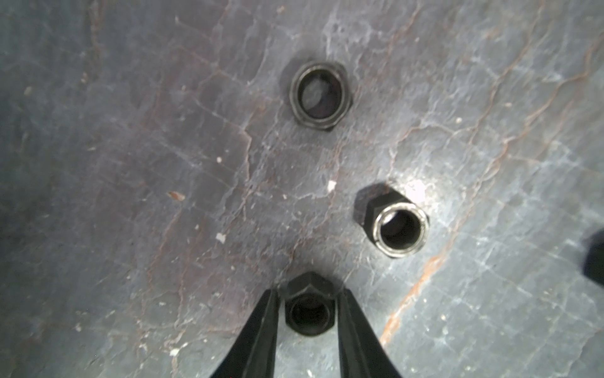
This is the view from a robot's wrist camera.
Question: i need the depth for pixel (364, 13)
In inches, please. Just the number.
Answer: 3.0

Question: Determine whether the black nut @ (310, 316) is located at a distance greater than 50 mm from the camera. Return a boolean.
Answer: True

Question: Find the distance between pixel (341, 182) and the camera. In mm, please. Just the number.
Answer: 87

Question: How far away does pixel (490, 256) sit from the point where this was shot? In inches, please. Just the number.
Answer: 3.6

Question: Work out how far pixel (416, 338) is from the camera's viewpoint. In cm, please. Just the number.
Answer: 10.0

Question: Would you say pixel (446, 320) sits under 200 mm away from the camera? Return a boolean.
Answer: True

